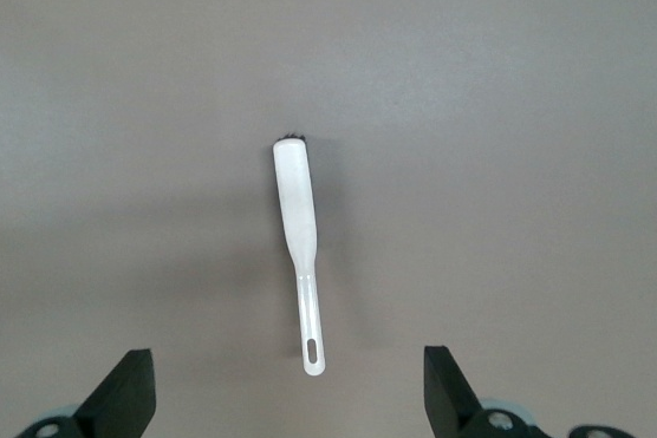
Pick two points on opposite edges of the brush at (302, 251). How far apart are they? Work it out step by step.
Physical span ≈ 27.7 cm
Endpoints: (288, 136), (317, 374)
Apparent span = √((317 - 288)² + (374 - 136)²) = 240 px
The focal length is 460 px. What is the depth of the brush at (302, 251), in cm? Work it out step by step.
Distance from the camera = focal length × physical span / apparent span = 460 × 27.7 / 240 = 53.1 cm
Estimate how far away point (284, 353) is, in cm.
61.1
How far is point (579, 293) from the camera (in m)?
0.593
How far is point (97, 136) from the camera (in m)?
0.581
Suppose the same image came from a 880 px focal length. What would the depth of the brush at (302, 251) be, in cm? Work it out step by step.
Distance from the camera = focal length × physical span / apparent span = 880 × 27.7 / 240 = 101.6 cm
